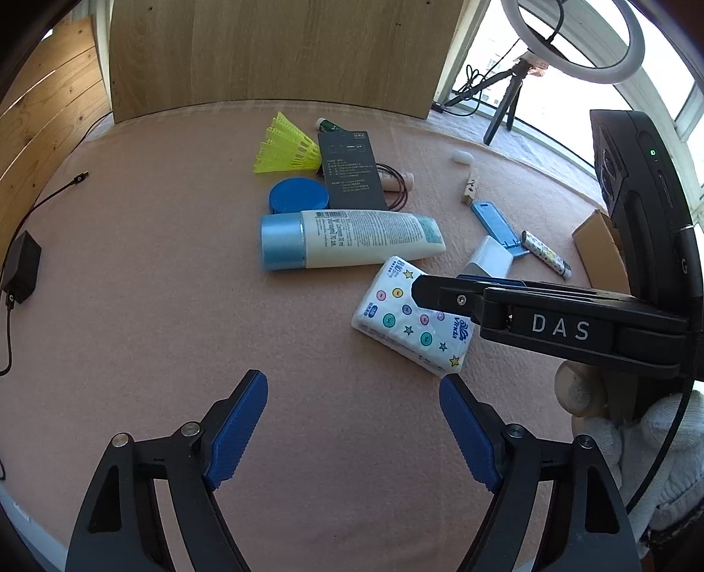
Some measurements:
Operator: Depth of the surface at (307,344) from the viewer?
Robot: roughly 17.0 cm
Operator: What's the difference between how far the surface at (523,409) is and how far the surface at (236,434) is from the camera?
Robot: roughly 9.6 cm
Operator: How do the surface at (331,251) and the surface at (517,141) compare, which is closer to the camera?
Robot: the surface at (331,251)
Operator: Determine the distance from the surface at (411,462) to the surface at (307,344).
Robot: roughly 10.2 cm
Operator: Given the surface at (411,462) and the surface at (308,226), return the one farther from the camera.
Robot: the surface at (308,226)
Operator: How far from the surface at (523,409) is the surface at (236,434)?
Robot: roughly 20.6 cm
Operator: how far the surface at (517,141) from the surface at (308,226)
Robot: roughly 55.1 cm
